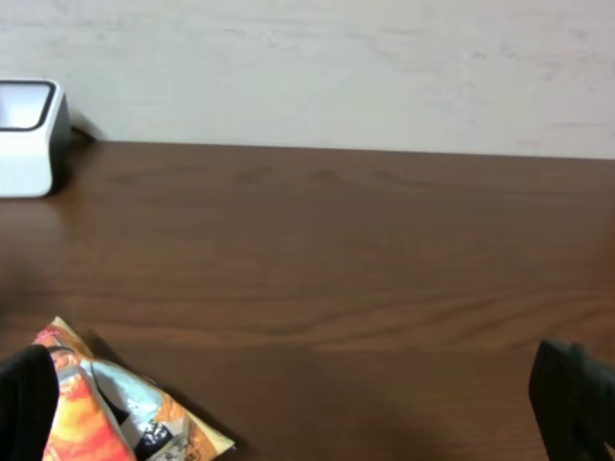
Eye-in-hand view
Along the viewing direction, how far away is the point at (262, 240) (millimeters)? 428
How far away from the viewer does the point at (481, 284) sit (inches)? 15.8
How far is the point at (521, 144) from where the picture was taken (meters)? 0.642
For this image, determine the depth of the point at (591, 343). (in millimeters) 353
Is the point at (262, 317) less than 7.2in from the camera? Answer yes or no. no
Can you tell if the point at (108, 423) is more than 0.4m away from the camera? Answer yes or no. no
